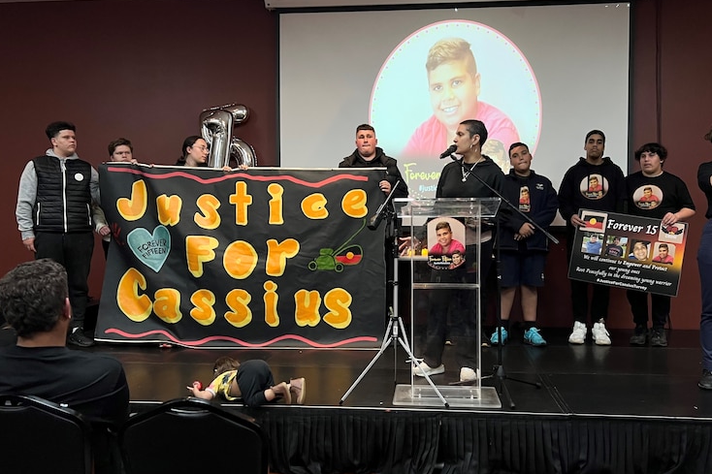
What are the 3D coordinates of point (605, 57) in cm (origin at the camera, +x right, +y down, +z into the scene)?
(207, -149, 455)

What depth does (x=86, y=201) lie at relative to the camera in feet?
13.2

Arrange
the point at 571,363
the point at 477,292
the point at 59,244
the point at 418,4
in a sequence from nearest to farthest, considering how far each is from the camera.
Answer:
the point at 477,292, the point at 571,363, the point at 59,244, the point at 418,4

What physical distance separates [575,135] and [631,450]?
2915mm

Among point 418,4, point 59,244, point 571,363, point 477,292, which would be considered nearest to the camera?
point 477,292

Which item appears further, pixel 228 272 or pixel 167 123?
pixel 167 123

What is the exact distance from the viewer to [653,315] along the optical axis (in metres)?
3.95

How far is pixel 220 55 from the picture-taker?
5061 millimetres

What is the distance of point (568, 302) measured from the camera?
4.68 m

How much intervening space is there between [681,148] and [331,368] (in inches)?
137

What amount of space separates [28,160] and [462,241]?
4.45 m

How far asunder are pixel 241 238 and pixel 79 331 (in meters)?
1.32

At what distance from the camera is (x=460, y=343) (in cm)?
272

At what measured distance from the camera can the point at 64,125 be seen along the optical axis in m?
3.99

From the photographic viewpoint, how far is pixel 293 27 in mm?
4906

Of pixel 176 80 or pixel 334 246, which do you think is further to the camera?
pixel 176 80

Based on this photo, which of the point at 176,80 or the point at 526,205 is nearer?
the point at 526,205

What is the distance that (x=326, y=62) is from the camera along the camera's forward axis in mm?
4899

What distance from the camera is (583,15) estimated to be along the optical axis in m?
4.56

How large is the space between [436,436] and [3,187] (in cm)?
481

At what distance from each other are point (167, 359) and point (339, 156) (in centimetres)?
227

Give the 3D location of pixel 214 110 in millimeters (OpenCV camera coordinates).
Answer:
(-1241, -1120, 4983)

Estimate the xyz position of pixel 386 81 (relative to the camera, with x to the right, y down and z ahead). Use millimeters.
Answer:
(267, -1344, 4836)
